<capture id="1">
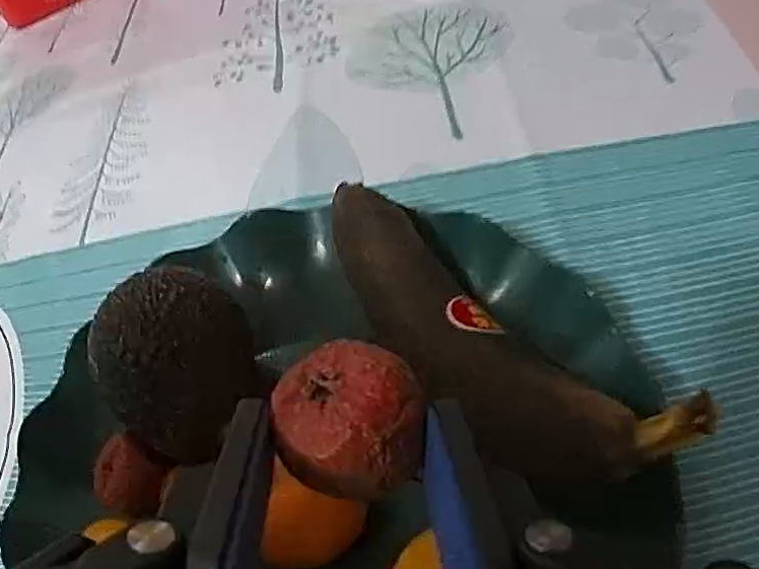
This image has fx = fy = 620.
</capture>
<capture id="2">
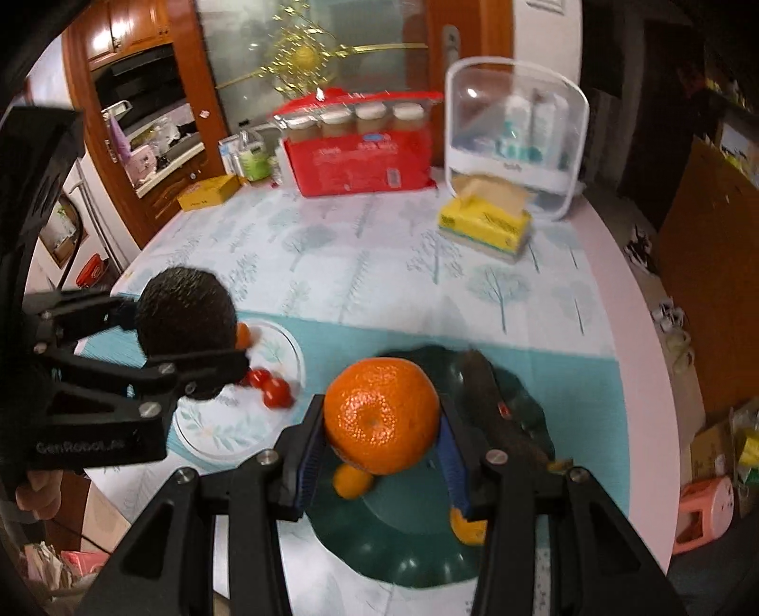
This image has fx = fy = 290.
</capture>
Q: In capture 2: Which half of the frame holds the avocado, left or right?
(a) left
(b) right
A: a
